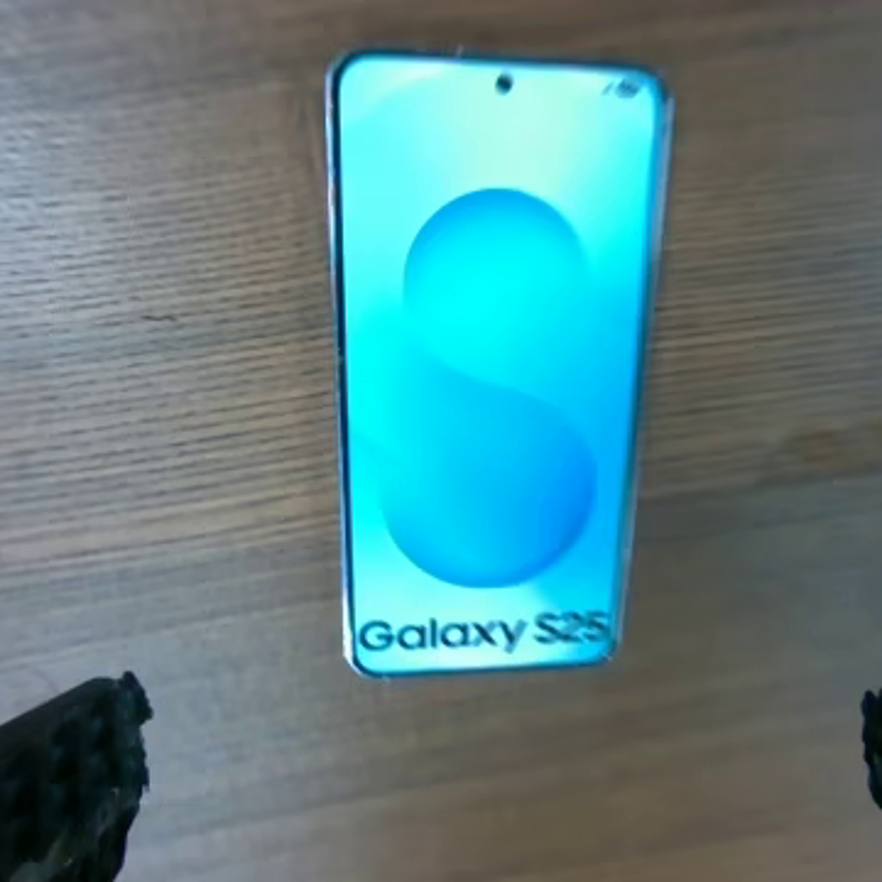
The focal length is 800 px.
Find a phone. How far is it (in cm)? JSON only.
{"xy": [496, 150], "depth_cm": 16.4}
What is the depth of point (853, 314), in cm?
19.6
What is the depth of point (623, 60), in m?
0.170
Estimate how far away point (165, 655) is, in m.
0.200
